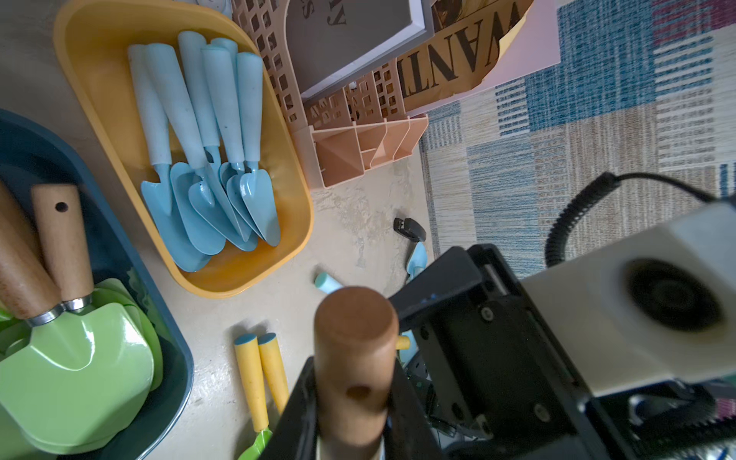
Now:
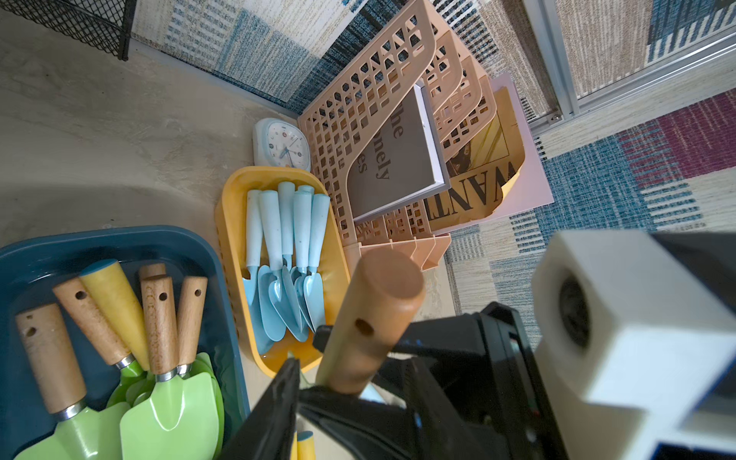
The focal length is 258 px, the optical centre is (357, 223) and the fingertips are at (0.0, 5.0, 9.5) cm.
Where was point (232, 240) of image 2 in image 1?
[95, 123]
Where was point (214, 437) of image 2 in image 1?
[149, 366]
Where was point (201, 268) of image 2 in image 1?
[62, 168]
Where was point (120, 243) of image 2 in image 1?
out of view
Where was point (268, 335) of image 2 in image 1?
[200, 250]
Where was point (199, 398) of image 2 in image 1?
[112, 332]
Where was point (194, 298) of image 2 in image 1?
[58, 215]
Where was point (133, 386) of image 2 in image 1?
[6, 332]
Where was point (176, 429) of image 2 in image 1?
[91, 367]
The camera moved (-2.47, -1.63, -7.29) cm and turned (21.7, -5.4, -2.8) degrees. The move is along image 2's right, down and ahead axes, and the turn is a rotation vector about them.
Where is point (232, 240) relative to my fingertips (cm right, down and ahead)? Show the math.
Match in image 1: (95, 123)
Lens distortion: small
Corrected for the turn = (95, 123) rotated by (-21.7, 5.4, 2.8) degrees = (158, 219)
Parallax in x = 158 - 232 = -74 px
Pixels from centre = 158 - 357 = -199 px
Depth = (focal length * move right - pixels from centre * move ahead) / parallax = (258 * (-2.47) - (-199) * (-7.29)) / (-74) = (-637.26 - 1450.71) / (-74) = -2087.97 / (-74) = 28.2 cm
Right of the camera ~ -13.6 cm
Down from the camera ~ 1.7 cm
From the fingertips = (right, down, depth) - fingertips = (-13.6, 1.7, 28.2) - (0.0, 5.0, 9.5) = (-13.6, -3.3, 18.7) cm
Is that point where the fingertips would close? no
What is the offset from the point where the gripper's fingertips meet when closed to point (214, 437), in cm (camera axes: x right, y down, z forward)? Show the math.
Match in image 1: (149, 366)
Lens distortion: small
Corrected for the turn = (149, 366) rotated by (-21.7, 5.4, 2.8) degrees = (114, 500)
Parallax in x = 114 - 214 = -100 px
Pixels from centre = 114 - 357 = -243 px
Depth = (focal length * move right - pixels from centre * move ahead) / parallax = (258 * (-2.47) - (-243) * (-7.29)) / (-100) = (-637.26 - 1771.47) / (-100) = -2408.73 / (-100) = 24.1 cm
Right of the camera ~ -13.3 cm
Down from the camera ~ 18.8 cm
From the fingertips = (right, down, depth) - fingertips = (-13.3, 18.8, 24.1) - (0.0, 5.0, 9.5) = (-13.3, 13.8, 14.6) cm
Is that point where the fingertips would close? no
